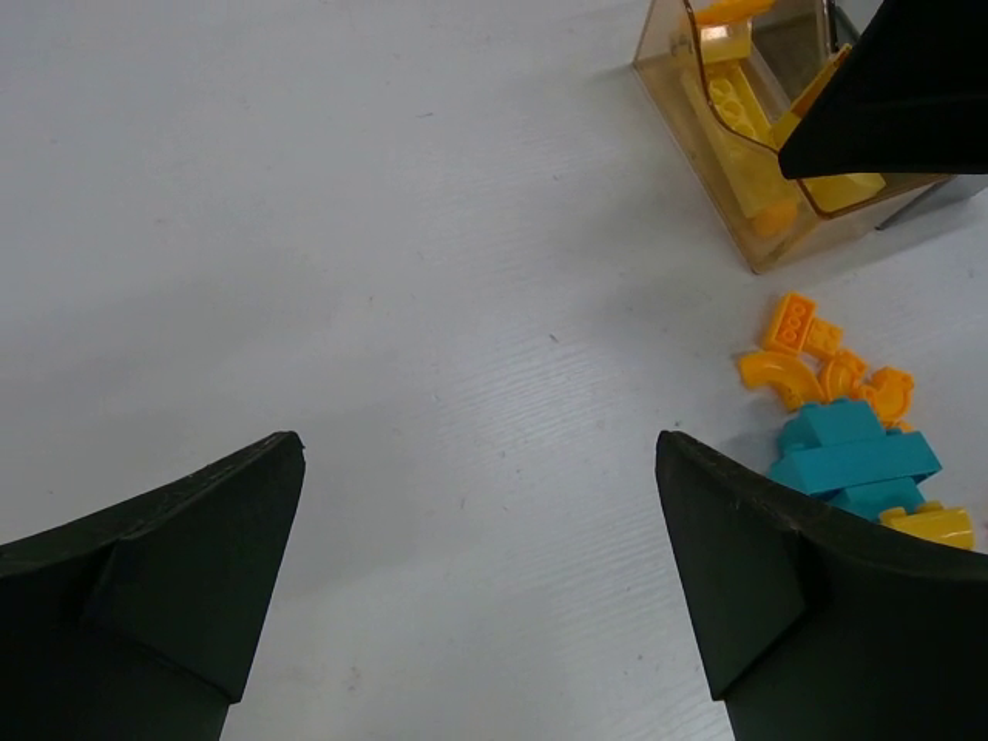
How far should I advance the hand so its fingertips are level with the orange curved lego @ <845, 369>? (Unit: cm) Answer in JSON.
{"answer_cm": 11.2}
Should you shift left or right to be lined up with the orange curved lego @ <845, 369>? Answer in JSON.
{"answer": "right"}
